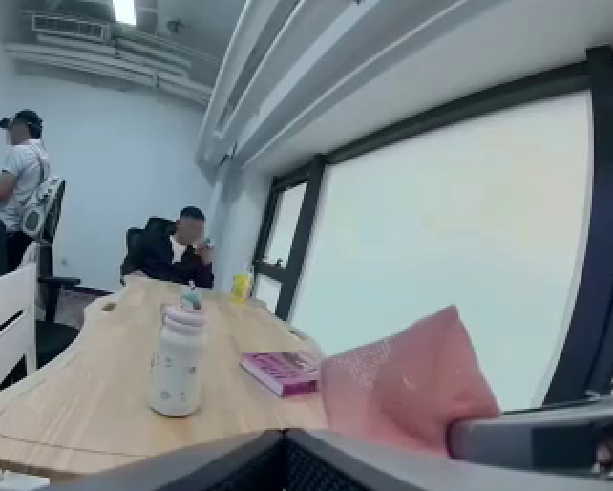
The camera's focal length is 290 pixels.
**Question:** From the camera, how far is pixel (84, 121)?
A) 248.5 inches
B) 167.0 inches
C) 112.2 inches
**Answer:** C) 112.2 inches

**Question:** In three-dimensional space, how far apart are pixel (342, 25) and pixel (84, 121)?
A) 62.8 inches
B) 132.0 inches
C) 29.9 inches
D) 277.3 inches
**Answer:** B) 132.0 inches

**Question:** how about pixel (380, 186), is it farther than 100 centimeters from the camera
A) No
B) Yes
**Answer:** B) Yes

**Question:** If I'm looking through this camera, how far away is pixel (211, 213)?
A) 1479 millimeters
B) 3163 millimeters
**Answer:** B) 3163 millimeters

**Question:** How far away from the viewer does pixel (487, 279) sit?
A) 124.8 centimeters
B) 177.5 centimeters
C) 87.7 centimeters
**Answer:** C) 87.7 centimeters

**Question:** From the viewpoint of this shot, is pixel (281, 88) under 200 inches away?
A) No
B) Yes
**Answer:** B) Yes

